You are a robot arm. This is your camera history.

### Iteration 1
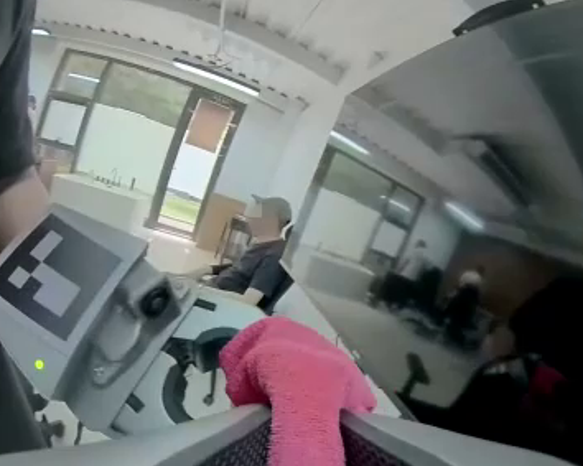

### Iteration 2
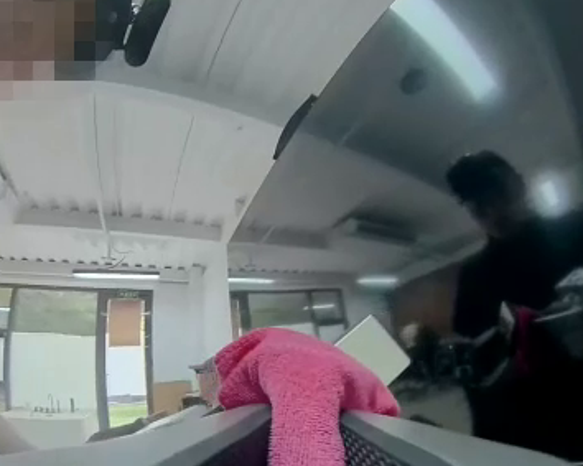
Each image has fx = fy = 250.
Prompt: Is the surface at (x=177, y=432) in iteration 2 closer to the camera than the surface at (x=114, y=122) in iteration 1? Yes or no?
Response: Yes.

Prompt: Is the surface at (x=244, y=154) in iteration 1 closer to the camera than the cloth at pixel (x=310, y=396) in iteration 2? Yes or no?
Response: No.

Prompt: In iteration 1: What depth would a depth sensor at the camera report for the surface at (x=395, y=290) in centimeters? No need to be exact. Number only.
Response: 37

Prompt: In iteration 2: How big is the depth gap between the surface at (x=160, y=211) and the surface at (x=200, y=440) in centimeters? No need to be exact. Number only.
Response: 252

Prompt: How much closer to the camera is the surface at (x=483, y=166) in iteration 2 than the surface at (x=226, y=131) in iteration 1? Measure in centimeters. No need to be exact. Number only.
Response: 339

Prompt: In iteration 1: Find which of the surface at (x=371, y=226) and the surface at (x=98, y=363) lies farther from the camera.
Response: surface at (x=371, y=226)

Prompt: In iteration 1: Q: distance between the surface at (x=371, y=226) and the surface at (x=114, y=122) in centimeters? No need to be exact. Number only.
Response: 427

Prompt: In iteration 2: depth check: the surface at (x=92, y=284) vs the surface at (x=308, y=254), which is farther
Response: surface at (x=92, y=284)

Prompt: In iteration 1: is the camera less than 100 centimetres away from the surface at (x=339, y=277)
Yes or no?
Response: Yes.

